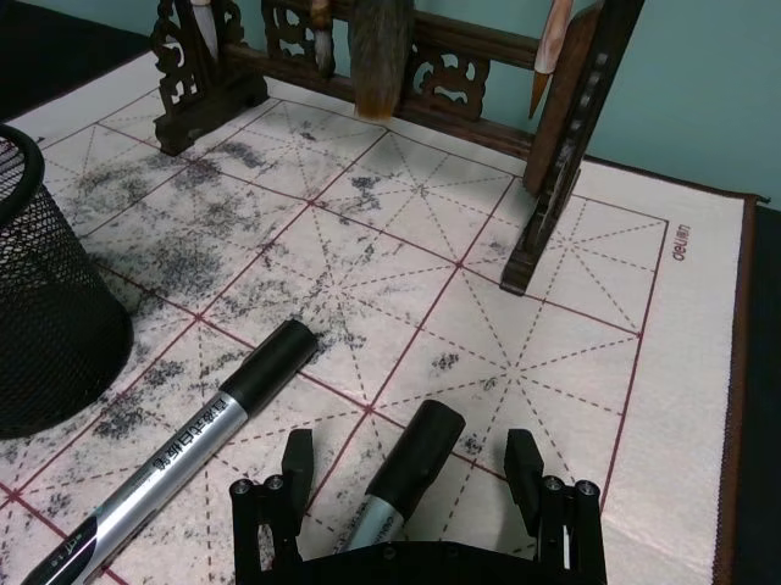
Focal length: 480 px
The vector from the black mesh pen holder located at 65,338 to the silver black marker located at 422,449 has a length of 14.6 cm.
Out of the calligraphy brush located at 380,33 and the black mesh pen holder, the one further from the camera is the calligraphy brush.
